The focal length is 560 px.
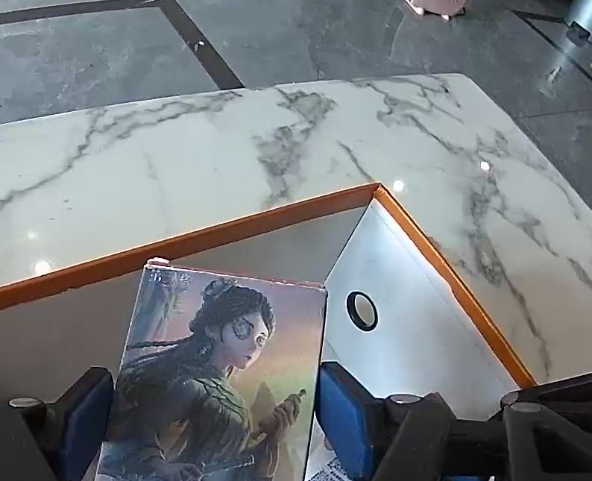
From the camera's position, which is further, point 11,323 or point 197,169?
point 197,169

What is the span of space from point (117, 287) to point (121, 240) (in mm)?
144

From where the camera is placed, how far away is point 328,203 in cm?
25.1

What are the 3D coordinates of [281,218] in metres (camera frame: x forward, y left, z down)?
(0.240, 0.006, -0.009)

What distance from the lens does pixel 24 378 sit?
217 mm

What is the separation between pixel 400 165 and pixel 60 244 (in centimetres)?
29.3

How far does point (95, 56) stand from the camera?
3.695 feet

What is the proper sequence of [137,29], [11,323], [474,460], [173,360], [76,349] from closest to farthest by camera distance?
[474,460] → [173,360] → [11,323] → [76,349] → [137,29]

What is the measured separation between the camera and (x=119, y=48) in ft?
3.829

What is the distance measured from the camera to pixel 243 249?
0.791ft

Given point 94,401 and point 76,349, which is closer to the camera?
point 94,401

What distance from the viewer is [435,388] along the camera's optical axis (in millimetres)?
272

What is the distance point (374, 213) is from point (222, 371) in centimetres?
14.9

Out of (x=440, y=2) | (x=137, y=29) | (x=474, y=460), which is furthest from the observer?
(x=440, y=2)

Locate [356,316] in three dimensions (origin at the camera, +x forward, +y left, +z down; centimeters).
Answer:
(31.0, -3.4, 4.2)

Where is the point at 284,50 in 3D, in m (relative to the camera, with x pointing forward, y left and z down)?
(1.355, 0.021, -0.480)

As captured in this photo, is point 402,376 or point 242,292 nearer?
point 242,292

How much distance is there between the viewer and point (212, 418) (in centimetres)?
13.8

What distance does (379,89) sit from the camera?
0.556m

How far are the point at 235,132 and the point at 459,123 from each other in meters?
0.256

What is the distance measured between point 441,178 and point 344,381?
38.9 centimetres

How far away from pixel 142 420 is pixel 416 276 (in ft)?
0.534

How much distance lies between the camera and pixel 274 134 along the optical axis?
45.7 cm
